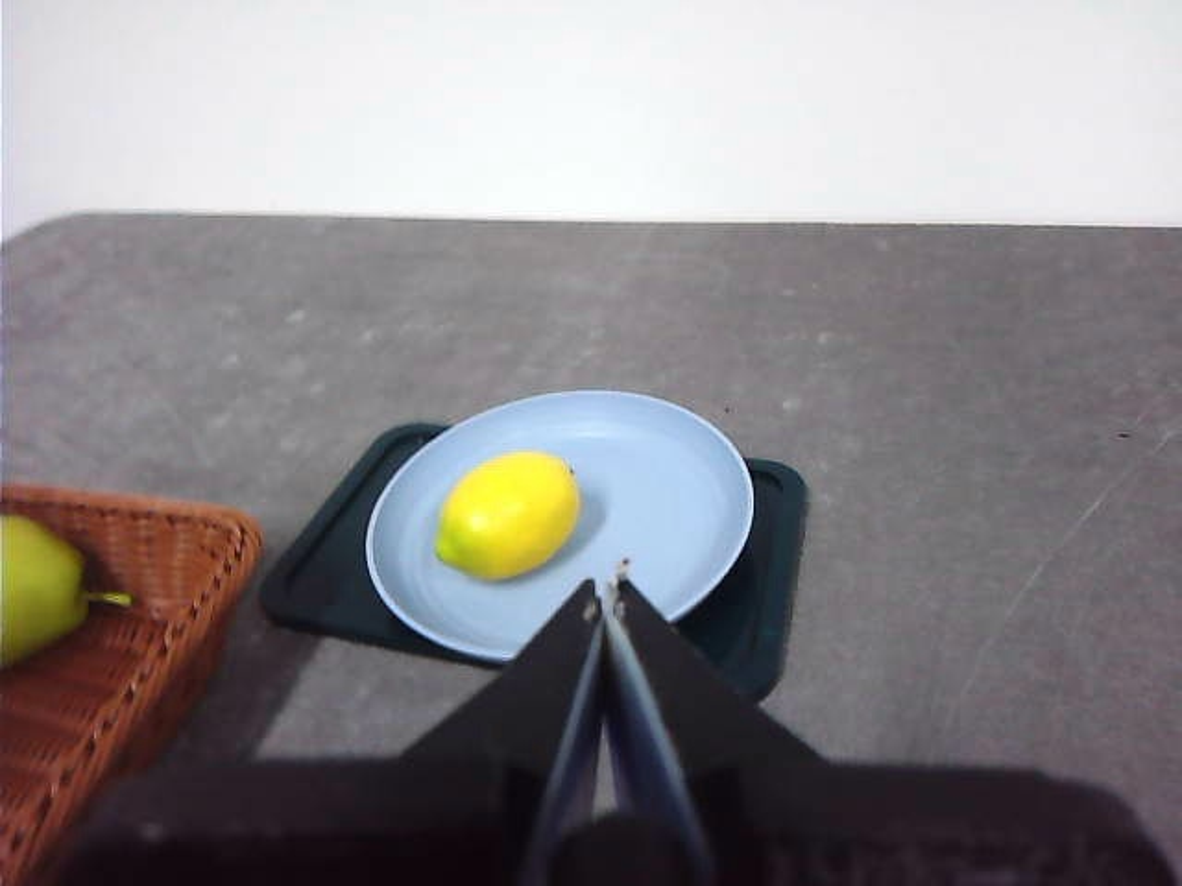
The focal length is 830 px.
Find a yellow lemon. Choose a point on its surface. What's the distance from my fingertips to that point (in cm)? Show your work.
Where the fingertips would meet: pixel (612, 640), depth ≈ 12.3 cm
Yellow lemon: pixel (508, 515), depth ≈ 39.2 cm
Ahead = object depth - fingertip depth = 39.2 - 12.3 = 26.9 cm
Right of the fingertips ≈ -4.7 cm
Down from the fingertips ≈ 0.6 cm
Straight-line distance = √(ahead² + right² + down²) = √(26.9² + (-4.7)² + 0.6²) = 27.3 cm
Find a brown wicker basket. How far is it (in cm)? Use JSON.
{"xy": [132, 617], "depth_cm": 43.1}
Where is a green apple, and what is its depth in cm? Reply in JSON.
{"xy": [37, 587], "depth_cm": 38.6}
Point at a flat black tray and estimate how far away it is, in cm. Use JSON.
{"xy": [767, 556], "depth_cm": 42.4}
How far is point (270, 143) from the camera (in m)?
0.837
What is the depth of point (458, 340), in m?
0.642
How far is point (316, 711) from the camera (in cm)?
38.4
